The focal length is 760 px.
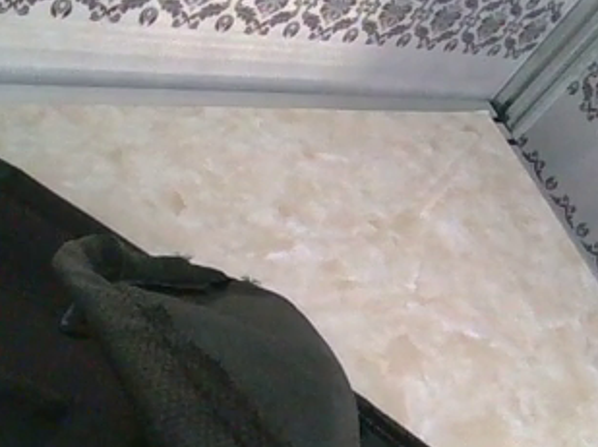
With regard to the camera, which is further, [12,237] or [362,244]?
[362,244]

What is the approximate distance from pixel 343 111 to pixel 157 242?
0.241 meters

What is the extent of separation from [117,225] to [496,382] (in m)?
0.278

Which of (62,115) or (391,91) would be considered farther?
(391,91)

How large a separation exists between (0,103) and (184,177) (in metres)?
0.121

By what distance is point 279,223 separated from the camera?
1.709 ft

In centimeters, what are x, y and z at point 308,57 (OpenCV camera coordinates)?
(0.8, -13.3, 62.8)

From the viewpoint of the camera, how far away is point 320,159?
0.584 meters

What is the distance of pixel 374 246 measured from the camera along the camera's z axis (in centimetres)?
55.1

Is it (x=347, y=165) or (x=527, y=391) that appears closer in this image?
(x=527, y=391)

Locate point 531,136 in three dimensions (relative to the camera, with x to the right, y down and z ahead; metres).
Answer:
(0.245, -0.091, 0.813)

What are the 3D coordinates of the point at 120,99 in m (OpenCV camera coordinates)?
(-0.121, -0.083, 0.528)

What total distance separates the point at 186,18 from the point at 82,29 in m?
0.073

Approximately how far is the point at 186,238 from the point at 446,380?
19.5 cm

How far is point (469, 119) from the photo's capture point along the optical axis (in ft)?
2.376

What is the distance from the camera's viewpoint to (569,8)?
28.76 inches

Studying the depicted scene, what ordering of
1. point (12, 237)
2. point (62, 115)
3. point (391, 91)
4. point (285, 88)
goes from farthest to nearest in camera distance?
point (391, 91), point (285, 88), point (62, 115), point (12, 237)

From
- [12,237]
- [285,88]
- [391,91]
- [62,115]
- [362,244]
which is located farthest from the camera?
[391,91]

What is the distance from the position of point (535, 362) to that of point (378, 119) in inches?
9.43

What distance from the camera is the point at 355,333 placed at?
0.490m

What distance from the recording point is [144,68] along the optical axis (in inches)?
21.87

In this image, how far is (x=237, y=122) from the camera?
56.6 centimetres

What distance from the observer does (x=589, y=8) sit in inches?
28.59
